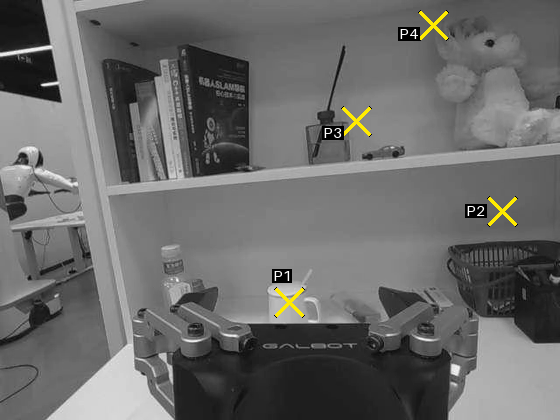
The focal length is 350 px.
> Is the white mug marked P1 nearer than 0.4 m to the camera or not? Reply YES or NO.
YES
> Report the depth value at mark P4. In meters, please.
0.298
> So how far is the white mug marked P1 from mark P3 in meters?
0.178
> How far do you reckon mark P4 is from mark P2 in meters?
0.180
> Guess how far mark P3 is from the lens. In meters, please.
0.324
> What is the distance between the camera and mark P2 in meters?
0.322
